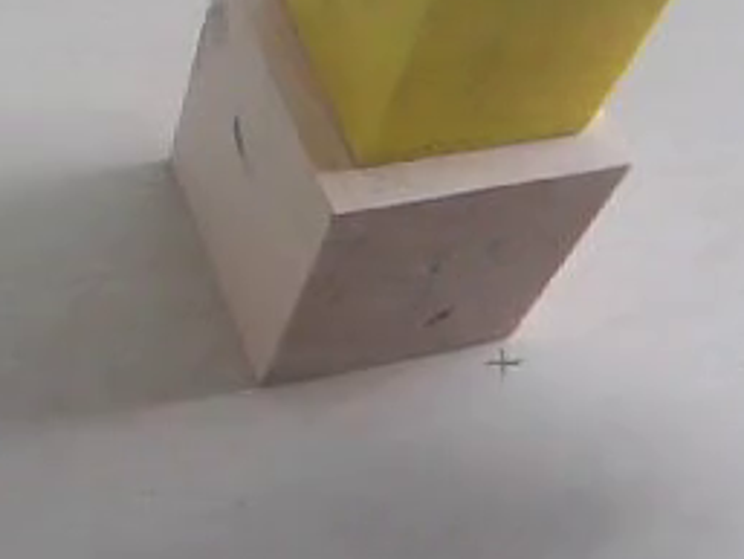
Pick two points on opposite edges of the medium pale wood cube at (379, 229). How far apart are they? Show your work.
Actual span ~ 10.7 cm
Edge pixels: (177, 138), (533, 298)
Span in the image = sqrt((533 - 177)**2 + (298 - 138)**2) = 390 px
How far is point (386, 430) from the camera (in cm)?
37.8
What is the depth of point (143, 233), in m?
0.400
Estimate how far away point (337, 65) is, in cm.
32.3
